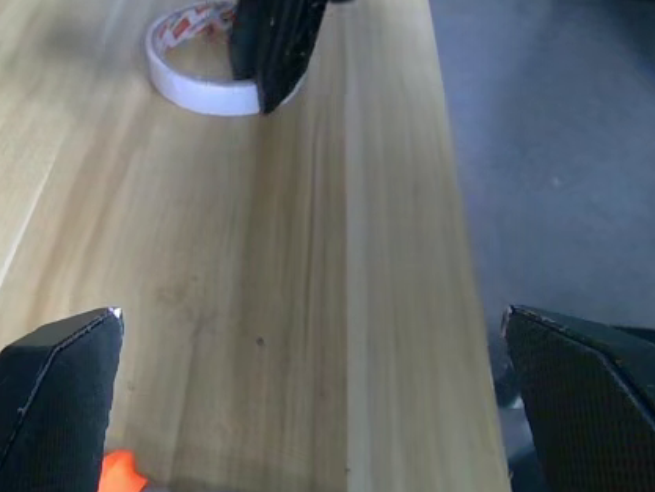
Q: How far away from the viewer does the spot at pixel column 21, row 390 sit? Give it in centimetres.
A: 6.6 centimeters
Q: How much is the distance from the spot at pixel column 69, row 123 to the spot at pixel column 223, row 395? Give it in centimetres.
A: 16.3 centimeters
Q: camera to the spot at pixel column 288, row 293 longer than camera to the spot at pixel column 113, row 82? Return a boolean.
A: False
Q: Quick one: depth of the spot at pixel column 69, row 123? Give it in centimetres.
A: 28.7 centimeters
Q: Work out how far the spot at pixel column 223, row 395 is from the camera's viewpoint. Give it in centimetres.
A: 20.5 centimeters
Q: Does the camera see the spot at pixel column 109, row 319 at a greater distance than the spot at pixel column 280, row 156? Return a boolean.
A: False
